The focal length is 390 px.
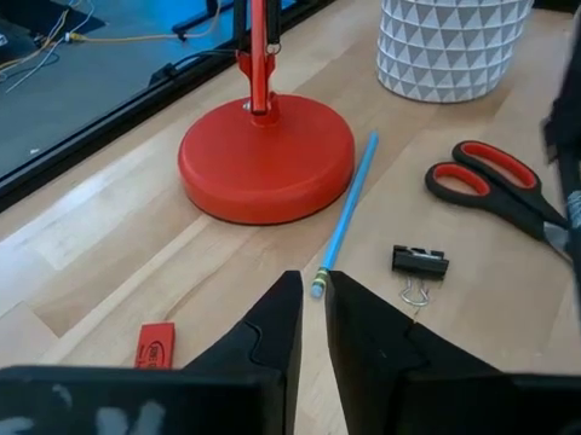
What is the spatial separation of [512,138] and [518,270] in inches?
5.79

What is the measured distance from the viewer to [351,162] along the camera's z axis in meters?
0.311

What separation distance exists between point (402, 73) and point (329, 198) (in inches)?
6.67

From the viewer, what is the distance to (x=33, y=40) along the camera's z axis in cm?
276.0

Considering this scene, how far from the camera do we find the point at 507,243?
0.273 m

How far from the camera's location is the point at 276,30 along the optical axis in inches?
11.03

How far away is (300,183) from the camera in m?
0.282

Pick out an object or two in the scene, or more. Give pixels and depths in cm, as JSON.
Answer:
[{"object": "red-handled scissors", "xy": [493, 181], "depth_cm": 30.3}, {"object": "black clip", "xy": [419, 262], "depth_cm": 25.1}, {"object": "light blue pencil", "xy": [349, 207], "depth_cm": 29.2}]

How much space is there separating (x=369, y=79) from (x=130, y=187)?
276 millimetres

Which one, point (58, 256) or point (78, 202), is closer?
point (58, 256)

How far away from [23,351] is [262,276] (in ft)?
0.492

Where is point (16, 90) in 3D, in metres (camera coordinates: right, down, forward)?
(-1.675, -0.781, 2.281)

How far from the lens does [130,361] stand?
217 mm

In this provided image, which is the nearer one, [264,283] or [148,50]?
[264,283]

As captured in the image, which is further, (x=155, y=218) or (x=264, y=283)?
(x=155, y=218)

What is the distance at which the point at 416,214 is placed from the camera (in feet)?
0.962

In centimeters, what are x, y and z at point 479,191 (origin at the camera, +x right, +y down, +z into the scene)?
(14.1, -1.9, 30.1)

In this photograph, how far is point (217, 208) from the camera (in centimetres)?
28.5
